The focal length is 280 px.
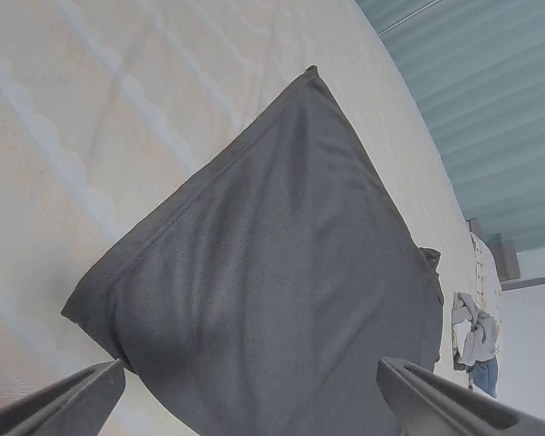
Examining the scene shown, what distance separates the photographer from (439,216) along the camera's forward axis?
821 mm

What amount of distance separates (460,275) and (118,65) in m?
1.149

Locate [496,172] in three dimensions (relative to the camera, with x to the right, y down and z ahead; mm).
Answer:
(1392, -295, 1451)

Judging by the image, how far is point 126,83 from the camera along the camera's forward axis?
17.6cm

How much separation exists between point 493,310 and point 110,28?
5.446 feet

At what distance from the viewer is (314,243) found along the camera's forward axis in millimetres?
277

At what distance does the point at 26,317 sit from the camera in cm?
10.4

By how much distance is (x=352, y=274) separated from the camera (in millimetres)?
320

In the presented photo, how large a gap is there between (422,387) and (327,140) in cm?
32.5

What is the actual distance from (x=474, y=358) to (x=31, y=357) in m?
0.920

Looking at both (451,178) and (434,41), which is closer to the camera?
(434,41)

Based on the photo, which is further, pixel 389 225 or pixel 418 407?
pixel 389 225

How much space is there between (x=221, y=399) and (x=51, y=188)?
172 millimetres

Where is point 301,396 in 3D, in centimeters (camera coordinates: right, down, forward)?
(2.8, 15.6, 21.5)

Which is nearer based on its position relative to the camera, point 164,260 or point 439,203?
point 164,260

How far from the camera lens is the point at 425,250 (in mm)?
555

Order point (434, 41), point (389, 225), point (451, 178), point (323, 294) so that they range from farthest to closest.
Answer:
point (451, 178) > point (434, 41) > point (389, 225) > point (323, 294)

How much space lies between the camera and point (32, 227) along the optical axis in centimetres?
11.5

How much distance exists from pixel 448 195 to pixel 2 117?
1.325 meters

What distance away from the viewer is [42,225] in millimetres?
119

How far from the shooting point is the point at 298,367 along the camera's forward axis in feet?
0.723

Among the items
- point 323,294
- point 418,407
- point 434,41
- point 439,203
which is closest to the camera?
point 418,407

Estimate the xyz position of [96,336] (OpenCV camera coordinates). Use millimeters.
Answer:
(-95, 64, 124)
